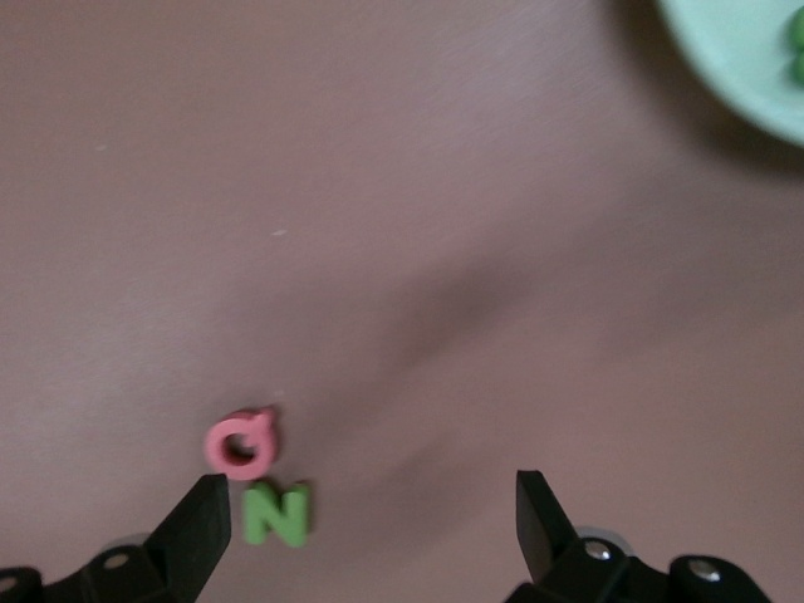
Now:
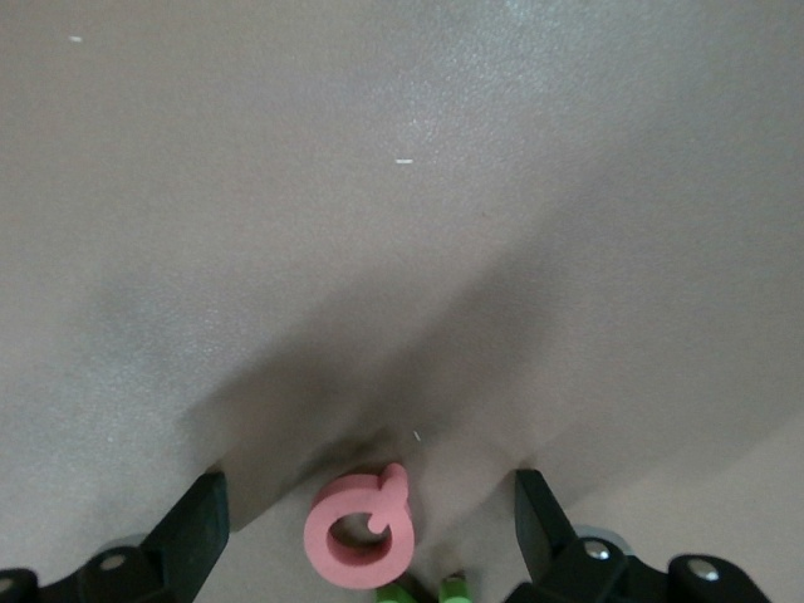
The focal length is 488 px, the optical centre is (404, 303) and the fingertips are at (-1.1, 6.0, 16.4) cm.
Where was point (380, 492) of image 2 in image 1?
[252, 422]
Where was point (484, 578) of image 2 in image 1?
[320, 486]
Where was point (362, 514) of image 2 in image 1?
[241, 434]
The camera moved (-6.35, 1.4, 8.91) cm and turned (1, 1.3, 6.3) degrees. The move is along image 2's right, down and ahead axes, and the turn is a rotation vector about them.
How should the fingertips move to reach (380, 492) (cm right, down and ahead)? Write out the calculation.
Same point in image 1: (252, 422)
Lens distortion: small
Without the rotation = (252, 422) rotated by (-1, -1.3, -6.3) degrees = (254, 449)
Shift in x = 254 - 380 = -126 px
Pixels from centre = 254 - 404 = -150 px
Depth = (focal length · move right - pixels from centre · move ahead) / shift = (488 · (-6.35) - (-150) · 8.91) / (-126) = (-3098.8 - (-1336.5)) / (-126) = -1762.3 / (-126) = 14.0 cm
Right of the camera = (x - centre x) · depth / focal length = (380 - 404) · 14.0 / 488 = -0.7 cm
Down from the camera = (y - centre y) · depth / focal length = (492 - 303) · 14.0 / 488 = 5.4 cm
Offset = (right, down, depth) - fingertips = (-0.7, 5.4, 14.0) - (-1.1, 6.0, 16.4) = (0.4, -0.6, -2.4) cm
If I closed now, would that point be between the fingertips? yes
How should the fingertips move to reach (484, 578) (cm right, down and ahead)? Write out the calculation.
Same point in image 1: (320, 486)
Lens distortion: small
Without the rotation = (320, 486) rotated by (-1, -1.3, -6.3) degrees = (329, 505)
Shift in x = 329 - 484 = -155 px
Pixels from centre = 329 - 404 = -75 px
Depth = (focal length · move right - pixels from centre · move ahead) / shift = (488 · (-6.35) - (-75) · 8.91) / (-155) = (-3098.8 - (-668.25)) / (-155) = -2430.55 / (-155) = 15.7 cm
Right of the camera = (x - centre x) · depth / focal length = (484 - 404) · 15.7 / 488 = 2.6 cm
Down from the camera = (y - centre y) · depth / focal length = (578 - 303) · 15.7 / 488 = 8.8 cm
Offset = (right, down, depth) - fingertips = (2.6, 8.8, 15.7) - (-1.1, 6.0, 16.4) = (3.7, 2.8, -0.7) cm
If I closed now, would that point be between the fingertips? no
